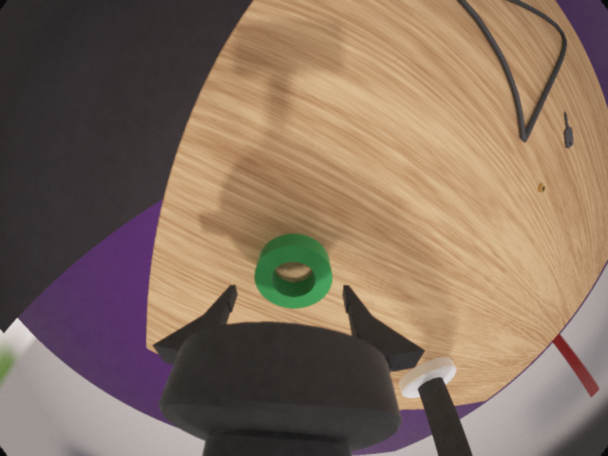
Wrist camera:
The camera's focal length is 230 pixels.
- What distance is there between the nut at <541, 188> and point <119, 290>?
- about 173.7 cm
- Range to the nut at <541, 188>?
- about 14.8 cm
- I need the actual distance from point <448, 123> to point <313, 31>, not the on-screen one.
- about 11.4 cm
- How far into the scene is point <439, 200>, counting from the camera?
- about 16.0 cm
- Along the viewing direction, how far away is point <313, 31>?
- about 11.1 cm
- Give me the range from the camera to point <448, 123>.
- about 13.5 cm
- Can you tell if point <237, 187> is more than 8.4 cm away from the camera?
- yes
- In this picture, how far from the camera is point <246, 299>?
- about 19.6 cm
